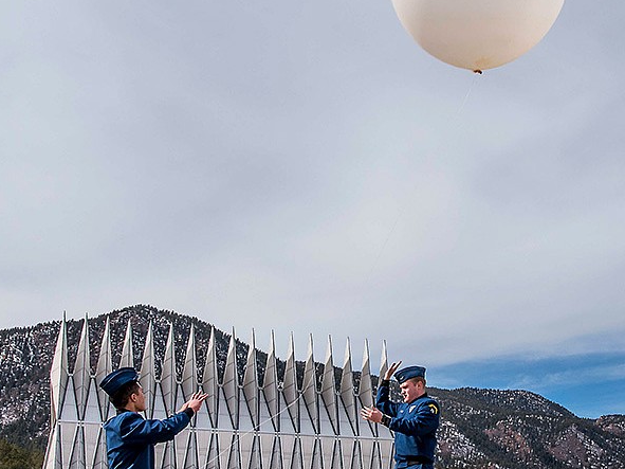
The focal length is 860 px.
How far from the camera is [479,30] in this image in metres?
9.44

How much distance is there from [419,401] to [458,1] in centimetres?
430

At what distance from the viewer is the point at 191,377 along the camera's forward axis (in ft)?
224

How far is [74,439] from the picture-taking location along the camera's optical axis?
6239 centimetres

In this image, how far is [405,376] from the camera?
9.15 m

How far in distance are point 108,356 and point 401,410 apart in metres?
60.4

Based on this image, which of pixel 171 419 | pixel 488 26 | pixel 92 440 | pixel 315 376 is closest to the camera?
pixel 171 419

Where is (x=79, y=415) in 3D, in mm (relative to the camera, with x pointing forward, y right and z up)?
(63695, -16955, -13263)

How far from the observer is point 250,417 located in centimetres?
6968

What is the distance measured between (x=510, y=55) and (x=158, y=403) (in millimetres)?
60547

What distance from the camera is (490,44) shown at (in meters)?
9.62

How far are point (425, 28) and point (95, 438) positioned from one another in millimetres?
57999

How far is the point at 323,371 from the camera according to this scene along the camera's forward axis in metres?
75.3

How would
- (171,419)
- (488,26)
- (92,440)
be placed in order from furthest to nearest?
(92,440)
(488,26)
(171,419)

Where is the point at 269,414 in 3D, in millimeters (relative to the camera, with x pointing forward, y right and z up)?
(70517, -3534, -14798)

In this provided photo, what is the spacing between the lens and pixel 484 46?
9634 mm

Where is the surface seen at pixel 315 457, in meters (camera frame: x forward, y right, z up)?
(69.37, 0.27, -18.16)

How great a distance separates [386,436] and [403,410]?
6683cm

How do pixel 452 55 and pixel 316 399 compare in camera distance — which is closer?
pixel 452 55

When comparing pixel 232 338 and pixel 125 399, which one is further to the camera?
pixel 232 338

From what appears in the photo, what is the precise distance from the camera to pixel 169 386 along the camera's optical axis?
68205 mm

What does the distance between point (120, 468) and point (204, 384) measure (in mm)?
64623
